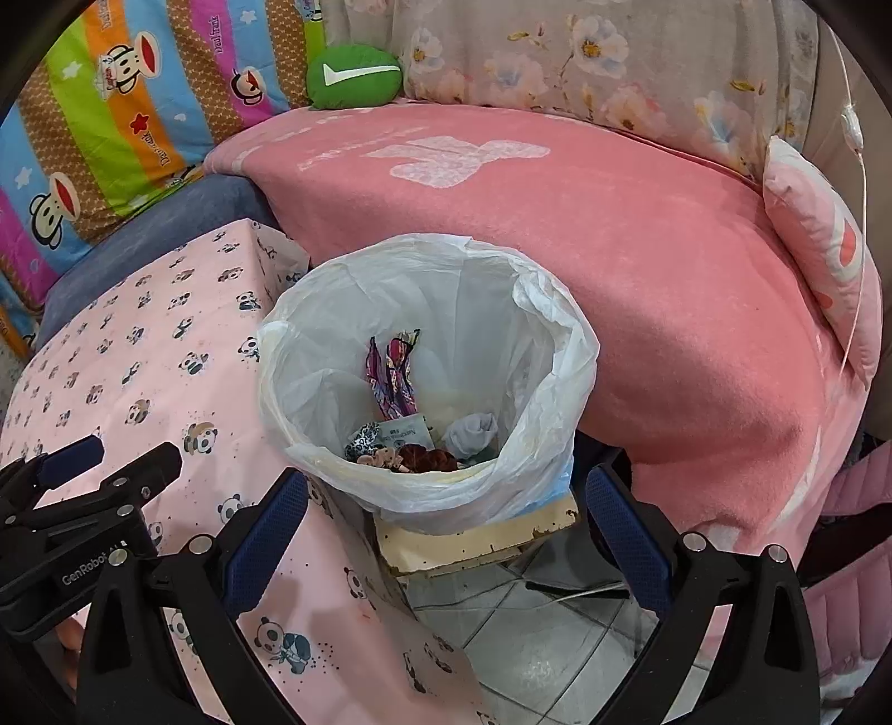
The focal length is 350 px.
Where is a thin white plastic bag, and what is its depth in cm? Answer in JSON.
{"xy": [506, 343], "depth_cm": 34.6}
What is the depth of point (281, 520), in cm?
8.3
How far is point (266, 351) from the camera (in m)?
0.24
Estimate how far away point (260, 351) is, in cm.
24.1
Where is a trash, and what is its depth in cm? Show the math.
Location: (472, 431)
Edges: (460, 419), (483, 449)
Size in the image = sqrt((483 - 460)^2 + (449 - 419)^2) = 38 px
Actual size ≈ 4.3 cm
Distance = focal length * actual size / size in the image = 350 * 4.3 / 38 = 39.6 cm
